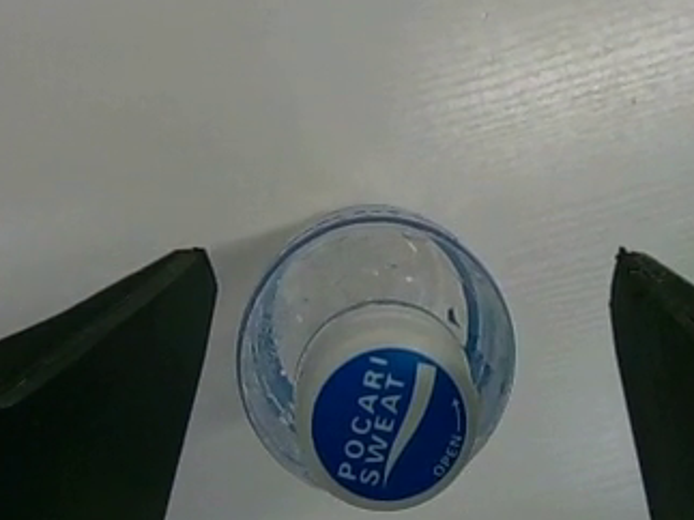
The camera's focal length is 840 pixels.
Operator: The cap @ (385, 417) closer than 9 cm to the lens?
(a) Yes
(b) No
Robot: b
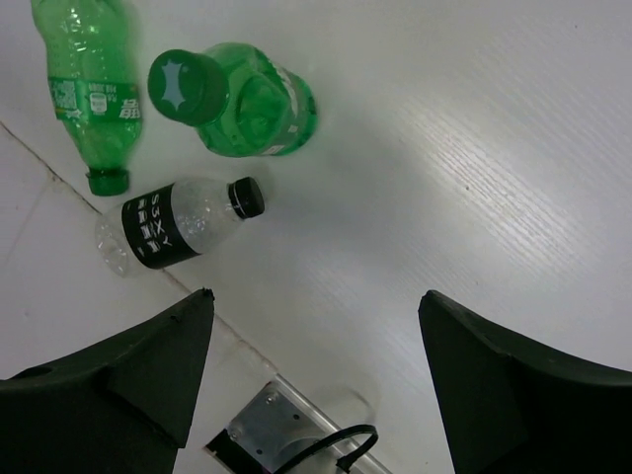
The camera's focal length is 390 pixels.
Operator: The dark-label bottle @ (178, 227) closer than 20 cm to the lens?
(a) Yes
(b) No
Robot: b
